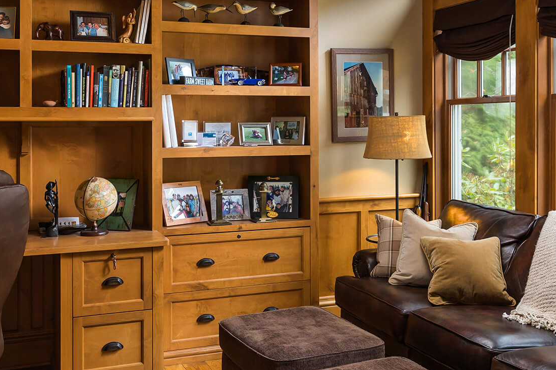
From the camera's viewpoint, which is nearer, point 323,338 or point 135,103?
point 323,338

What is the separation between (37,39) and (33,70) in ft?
0.70

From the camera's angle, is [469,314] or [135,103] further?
[135,103]

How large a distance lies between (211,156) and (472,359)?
196 cm

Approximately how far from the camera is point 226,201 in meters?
4.16

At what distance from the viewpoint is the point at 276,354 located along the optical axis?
2680 millimetres

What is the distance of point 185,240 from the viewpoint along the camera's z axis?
3.86 meters

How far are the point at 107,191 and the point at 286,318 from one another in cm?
125

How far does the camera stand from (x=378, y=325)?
11.3 ft

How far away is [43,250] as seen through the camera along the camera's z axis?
327 cm

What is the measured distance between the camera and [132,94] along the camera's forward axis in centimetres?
374

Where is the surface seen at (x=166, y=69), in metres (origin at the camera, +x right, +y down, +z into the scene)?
(-0.69, -0.72, 3.98)

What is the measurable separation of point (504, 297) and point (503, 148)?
123 cm

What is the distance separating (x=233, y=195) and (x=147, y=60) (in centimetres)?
101

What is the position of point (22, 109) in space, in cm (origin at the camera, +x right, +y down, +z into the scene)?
(-137, -41, 346)

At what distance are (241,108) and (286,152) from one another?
1.50 ft

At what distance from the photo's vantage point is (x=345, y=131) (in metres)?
4.57

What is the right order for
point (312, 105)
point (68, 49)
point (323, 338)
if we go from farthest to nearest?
point (312, 105) > point (68, 49) > point (323, 338)

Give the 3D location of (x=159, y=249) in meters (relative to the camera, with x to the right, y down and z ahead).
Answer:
(-0.64, 0.34, 3.53)

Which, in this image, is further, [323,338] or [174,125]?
[174,125]

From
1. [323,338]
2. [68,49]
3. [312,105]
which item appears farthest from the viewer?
[312,105]

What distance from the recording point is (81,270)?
3358 millimetres

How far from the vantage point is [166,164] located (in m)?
4.15
